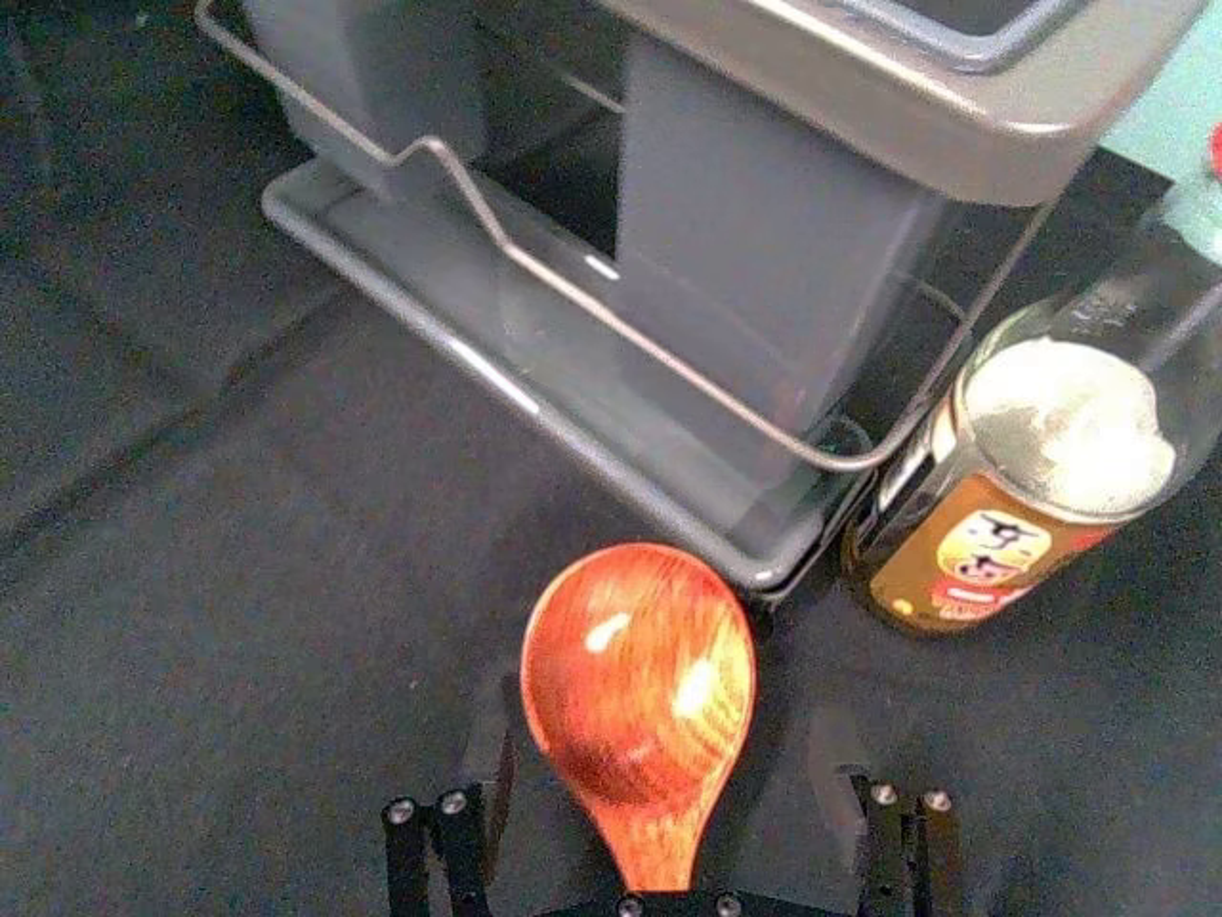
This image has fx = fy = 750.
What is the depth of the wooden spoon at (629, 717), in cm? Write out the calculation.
True size ~ 5.7 cm
Endpoints: (524, 717), (753, 717)
Size in pixels = 753 - 524 = 229 px
Distance = focal length * true size / size in pixels = 750 * 5.7 / 229 = 18.7 cm
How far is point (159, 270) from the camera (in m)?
0.262
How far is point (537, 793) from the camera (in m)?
0.203
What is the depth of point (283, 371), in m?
0.246
